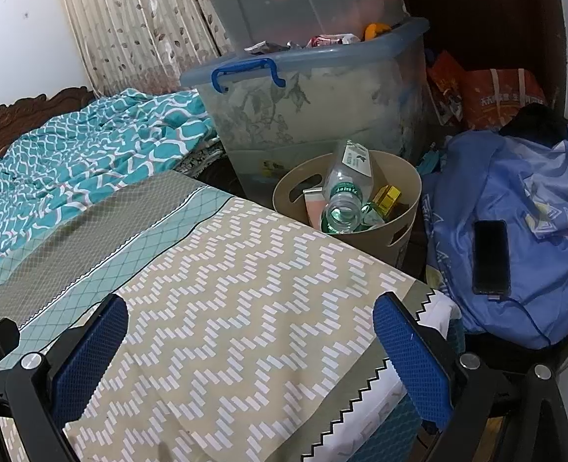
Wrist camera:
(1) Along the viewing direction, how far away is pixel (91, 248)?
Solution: 16.9 inches
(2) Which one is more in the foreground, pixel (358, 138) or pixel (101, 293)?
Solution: Pixel (101, 293)
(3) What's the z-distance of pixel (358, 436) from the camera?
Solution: 6.3 inches
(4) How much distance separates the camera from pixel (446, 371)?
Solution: 2.5 inches
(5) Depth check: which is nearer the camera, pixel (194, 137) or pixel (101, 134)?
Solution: Pixel (194, 137)
